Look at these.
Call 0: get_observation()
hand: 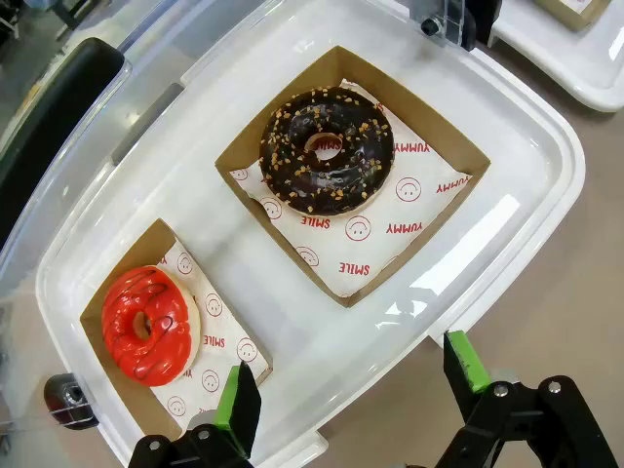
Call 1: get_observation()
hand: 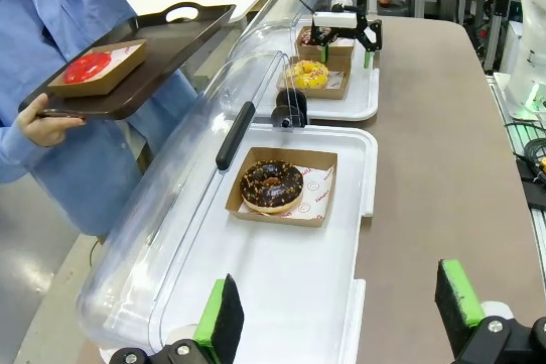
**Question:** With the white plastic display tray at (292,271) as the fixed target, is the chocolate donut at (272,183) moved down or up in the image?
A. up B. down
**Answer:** B

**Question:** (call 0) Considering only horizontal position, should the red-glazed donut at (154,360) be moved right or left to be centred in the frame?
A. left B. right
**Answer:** B

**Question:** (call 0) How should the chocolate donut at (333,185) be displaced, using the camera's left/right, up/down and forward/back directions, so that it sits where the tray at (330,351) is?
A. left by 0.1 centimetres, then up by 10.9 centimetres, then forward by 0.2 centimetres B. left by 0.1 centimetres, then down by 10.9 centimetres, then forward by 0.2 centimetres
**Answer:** B

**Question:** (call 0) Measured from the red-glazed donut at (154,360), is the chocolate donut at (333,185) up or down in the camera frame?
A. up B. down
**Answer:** A

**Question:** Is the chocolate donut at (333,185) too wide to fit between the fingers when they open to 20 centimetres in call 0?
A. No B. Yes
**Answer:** A

